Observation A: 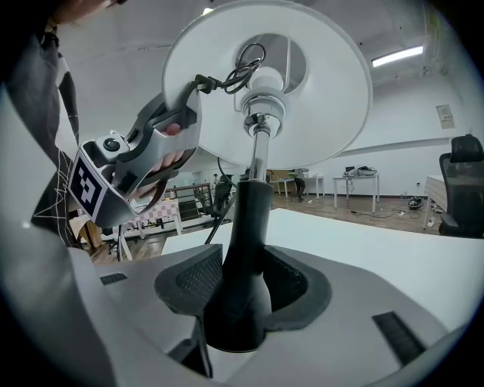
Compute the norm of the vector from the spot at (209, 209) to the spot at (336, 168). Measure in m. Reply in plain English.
That's roughly 4.27 m.
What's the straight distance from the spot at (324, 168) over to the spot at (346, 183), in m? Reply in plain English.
Best guess: 1.21 m.
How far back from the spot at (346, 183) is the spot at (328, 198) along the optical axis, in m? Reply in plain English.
The spot at (328, 198) is farther by 0.60 m.
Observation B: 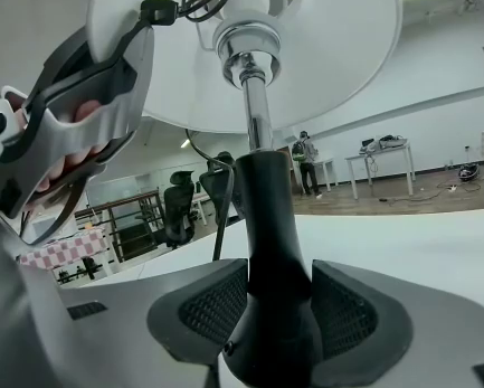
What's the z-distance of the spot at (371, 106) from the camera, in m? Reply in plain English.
I'd estimate 2.72 m.
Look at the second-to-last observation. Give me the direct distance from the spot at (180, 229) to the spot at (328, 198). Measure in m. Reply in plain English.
My estimate is 4.44 m.
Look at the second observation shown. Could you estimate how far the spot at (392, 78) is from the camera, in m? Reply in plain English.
Somewhere near 2.11 m.
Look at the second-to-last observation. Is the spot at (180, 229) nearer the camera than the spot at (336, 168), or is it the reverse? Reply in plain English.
I'd say the spot at (180, 229).
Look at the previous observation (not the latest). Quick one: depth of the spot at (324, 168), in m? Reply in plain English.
Looks like 3.75 m.
